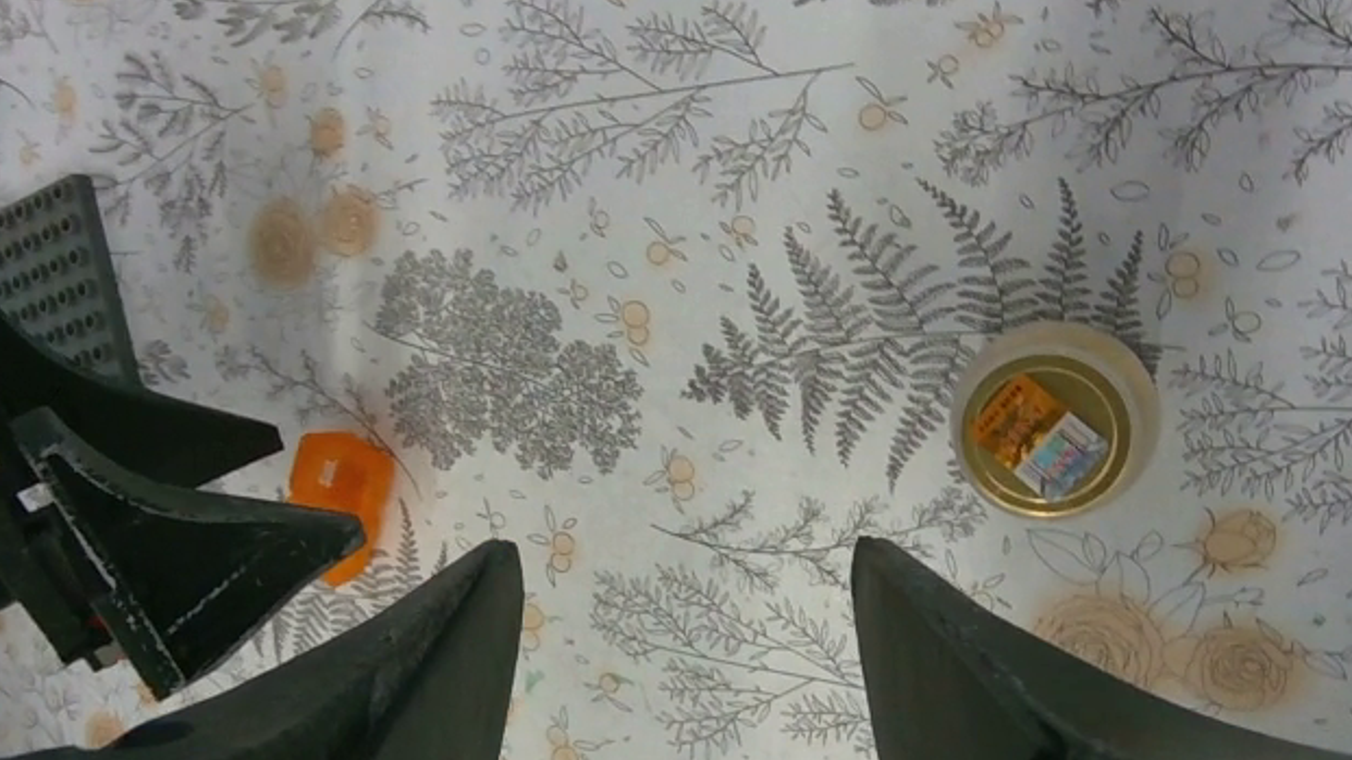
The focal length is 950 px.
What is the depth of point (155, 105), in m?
0.437
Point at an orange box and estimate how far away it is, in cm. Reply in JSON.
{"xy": [345, 467], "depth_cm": 39.3}
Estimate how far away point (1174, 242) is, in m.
0.278
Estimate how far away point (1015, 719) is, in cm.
7.8
